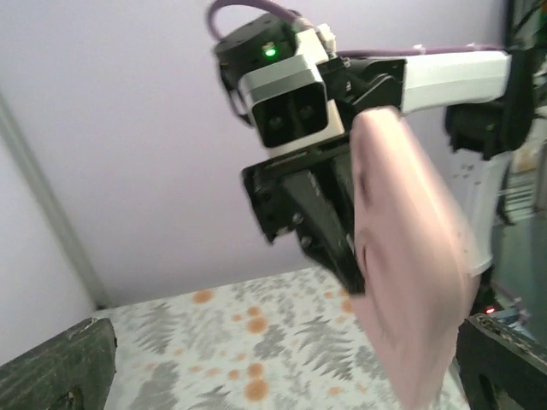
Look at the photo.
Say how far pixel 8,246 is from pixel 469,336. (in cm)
roughly 78.7cm
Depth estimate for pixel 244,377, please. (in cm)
roughly 65.6cm
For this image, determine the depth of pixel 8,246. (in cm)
roughly 66.9cm
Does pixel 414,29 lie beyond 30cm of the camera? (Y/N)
Y
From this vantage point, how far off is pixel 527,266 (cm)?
roughly 75.2cm
